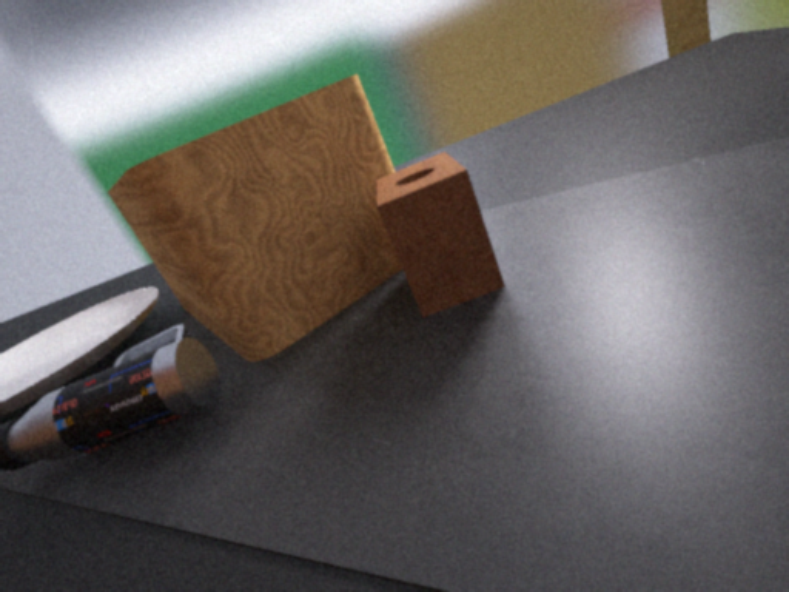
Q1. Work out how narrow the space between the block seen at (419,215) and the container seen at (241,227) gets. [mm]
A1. 13

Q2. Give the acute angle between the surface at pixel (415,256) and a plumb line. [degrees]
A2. 0

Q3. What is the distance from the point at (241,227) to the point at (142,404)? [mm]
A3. 119

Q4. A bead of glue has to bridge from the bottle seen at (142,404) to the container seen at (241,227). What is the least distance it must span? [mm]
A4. 20

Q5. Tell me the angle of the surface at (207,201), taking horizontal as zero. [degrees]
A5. 90

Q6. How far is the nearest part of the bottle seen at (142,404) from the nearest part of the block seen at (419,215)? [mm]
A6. 139

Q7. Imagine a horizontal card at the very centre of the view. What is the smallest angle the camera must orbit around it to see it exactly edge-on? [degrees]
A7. 23

